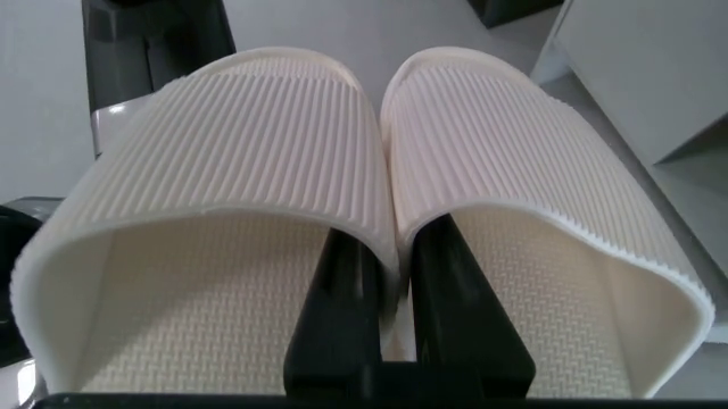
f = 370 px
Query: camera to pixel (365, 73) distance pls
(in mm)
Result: 909 mm
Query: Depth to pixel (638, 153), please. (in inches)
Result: 22.6 in
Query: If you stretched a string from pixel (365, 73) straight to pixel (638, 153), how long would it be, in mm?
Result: 590 mm
